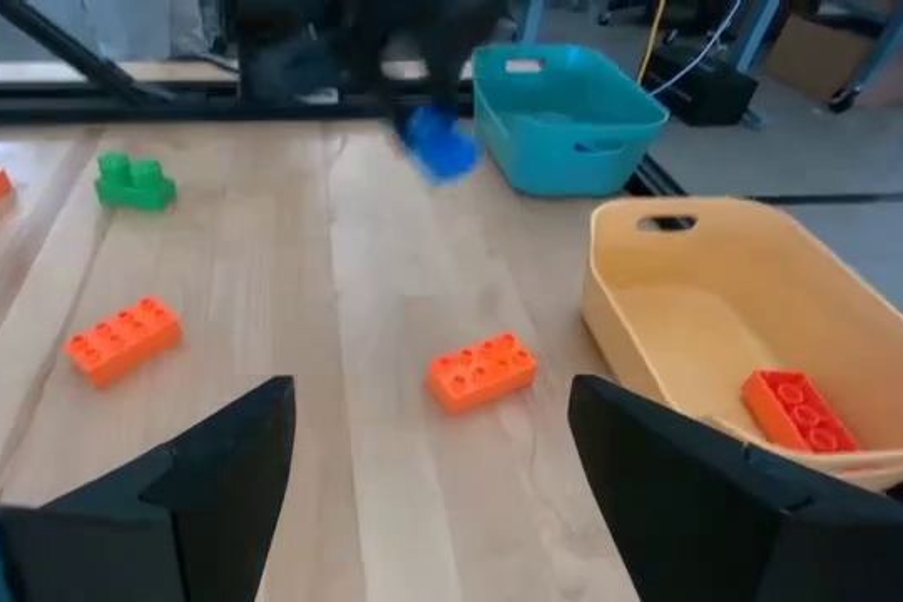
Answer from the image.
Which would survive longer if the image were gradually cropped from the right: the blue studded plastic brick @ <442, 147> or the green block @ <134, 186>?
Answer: The green block.
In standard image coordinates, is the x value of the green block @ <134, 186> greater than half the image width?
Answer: No.
